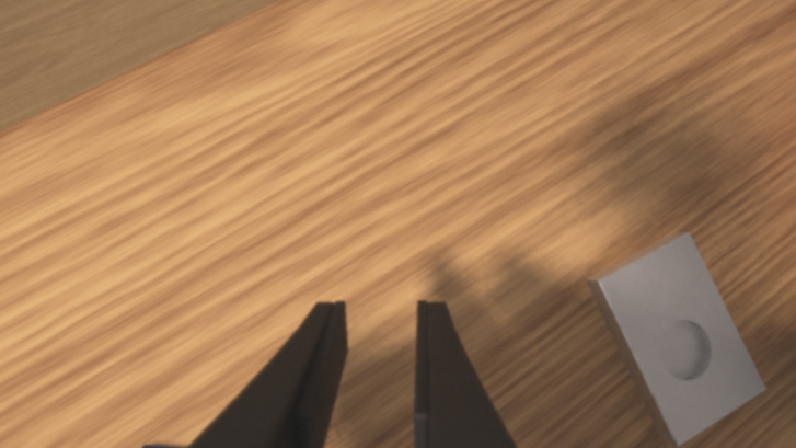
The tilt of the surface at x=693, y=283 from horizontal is 0°.
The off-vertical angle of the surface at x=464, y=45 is 90°.
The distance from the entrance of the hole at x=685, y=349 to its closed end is 4 millimetres.
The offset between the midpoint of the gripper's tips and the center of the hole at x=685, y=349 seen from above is 131 millimetres.
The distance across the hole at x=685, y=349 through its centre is 23 millimetres.
